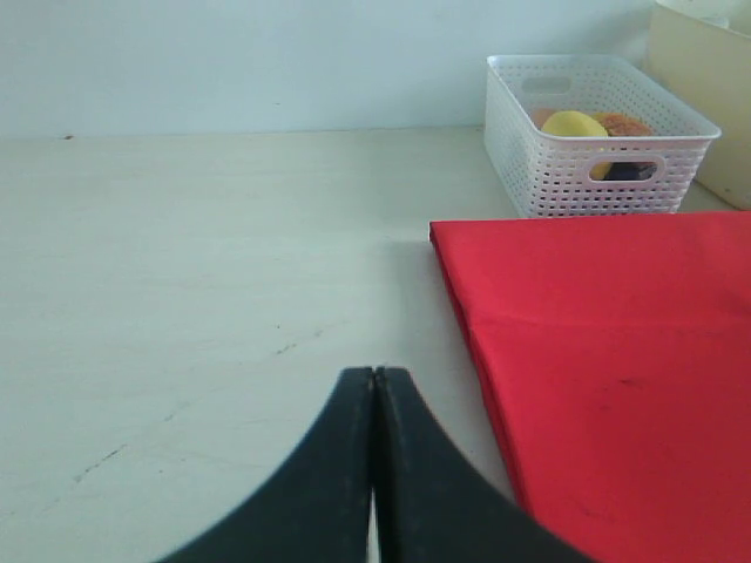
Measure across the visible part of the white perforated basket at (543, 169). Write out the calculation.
Actual span ~ 22.5 cm
Edge pixels: (485, 136), (717, 136)
Span in the image = 717 - 485 = 232 px
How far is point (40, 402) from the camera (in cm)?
34.2
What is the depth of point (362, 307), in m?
0.415
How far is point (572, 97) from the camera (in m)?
0.641
